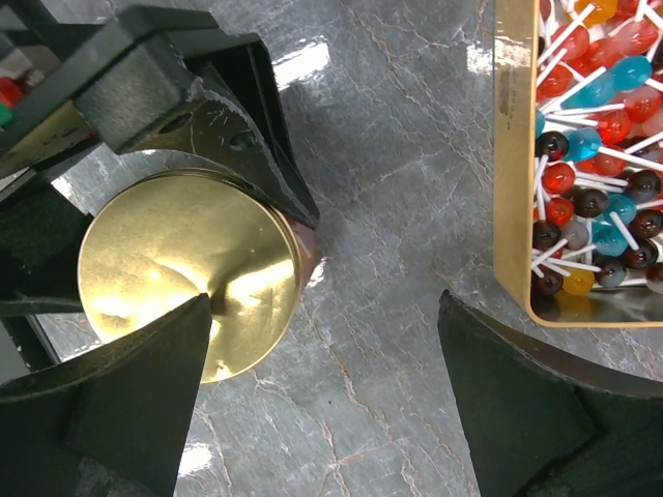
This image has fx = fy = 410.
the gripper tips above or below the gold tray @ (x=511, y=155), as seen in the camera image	Below.
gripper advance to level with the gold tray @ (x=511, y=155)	60 millimetres.
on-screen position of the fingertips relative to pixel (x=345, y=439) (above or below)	Above.
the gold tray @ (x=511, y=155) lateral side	Right.
